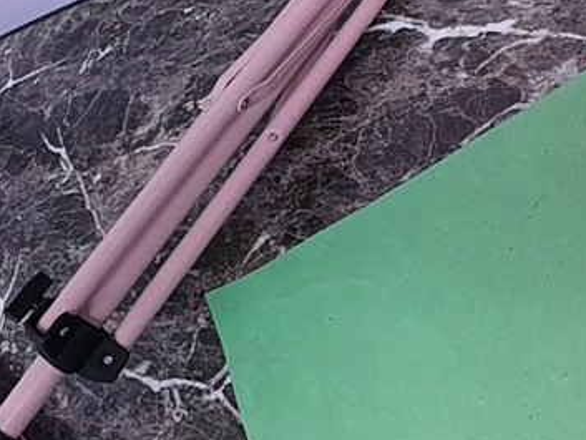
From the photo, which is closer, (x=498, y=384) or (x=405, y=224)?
(x=498, y=384)

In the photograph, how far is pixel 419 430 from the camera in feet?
0.843

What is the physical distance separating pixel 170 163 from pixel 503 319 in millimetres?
184

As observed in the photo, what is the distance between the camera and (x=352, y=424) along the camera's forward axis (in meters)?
0.273

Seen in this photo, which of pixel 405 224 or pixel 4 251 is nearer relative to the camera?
pixel 405 224

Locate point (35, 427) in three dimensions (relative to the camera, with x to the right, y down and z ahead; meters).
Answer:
(-0.184, 0.153, 0.366)

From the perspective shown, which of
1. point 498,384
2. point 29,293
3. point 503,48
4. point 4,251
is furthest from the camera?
point 4,251

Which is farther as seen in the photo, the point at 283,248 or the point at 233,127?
the point at 283,248

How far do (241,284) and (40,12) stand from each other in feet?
1.652

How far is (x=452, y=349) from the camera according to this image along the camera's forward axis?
26.5 cm

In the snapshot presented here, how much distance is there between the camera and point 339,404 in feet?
0.918

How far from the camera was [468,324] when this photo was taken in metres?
0.266

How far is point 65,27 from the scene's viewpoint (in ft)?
1.830

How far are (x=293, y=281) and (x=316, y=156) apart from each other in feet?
0.257

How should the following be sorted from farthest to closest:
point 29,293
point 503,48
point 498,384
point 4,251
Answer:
point 4,251 → point 503,48 → point 29,293 → point 498,384

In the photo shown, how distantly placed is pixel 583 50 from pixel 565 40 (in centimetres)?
1.3

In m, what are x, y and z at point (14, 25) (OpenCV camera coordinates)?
(-0.357, -0.261, 0.653)

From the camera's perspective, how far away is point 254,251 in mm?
339

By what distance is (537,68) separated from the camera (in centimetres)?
29.8

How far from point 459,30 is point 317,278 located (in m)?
0.174

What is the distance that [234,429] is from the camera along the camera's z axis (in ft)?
0.985

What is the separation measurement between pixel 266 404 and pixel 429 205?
5.43 inches

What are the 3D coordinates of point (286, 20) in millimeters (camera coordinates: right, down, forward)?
(-1, -114, 315)
